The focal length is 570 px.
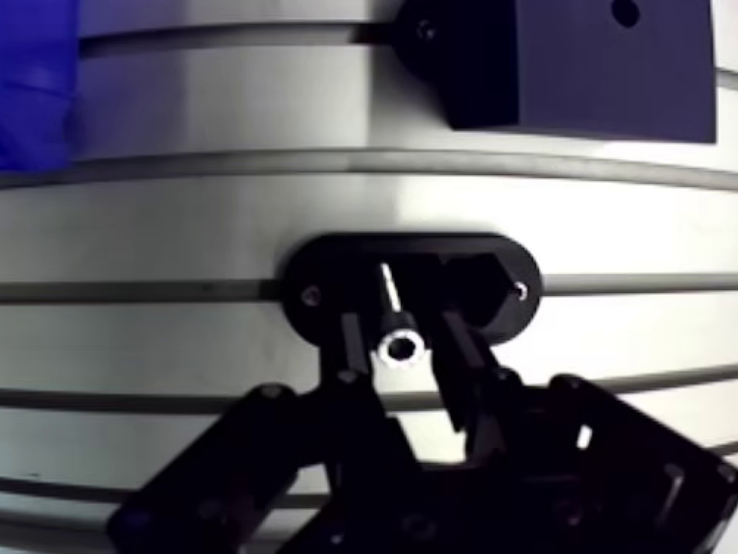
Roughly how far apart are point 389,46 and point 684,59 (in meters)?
0.109

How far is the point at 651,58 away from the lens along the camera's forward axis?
14.8 cm

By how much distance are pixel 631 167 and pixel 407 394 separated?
14.4cm

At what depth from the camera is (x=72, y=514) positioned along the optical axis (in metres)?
0.233

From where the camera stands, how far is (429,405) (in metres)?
0.245

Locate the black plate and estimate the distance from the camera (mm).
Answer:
(327, 265), 212 mm

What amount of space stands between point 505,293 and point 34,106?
180 mm

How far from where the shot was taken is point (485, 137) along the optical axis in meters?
0.218

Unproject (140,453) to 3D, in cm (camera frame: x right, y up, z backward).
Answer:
(-10.0, -7.9, -22.8)

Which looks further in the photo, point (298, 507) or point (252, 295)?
point (298, 507)

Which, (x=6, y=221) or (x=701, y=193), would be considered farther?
(x=701, y=193)

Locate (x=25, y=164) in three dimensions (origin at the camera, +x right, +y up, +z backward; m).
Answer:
(-0.109, 0.037, -0.155)

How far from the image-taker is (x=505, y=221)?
0.226 meters

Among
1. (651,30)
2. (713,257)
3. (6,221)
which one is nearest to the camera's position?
(651,30)

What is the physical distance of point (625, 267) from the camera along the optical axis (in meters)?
0.237

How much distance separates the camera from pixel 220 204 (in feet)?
0.690

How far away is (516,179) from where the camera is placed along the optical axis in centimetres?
22.3

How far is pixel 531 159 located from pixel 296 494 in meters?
0.182
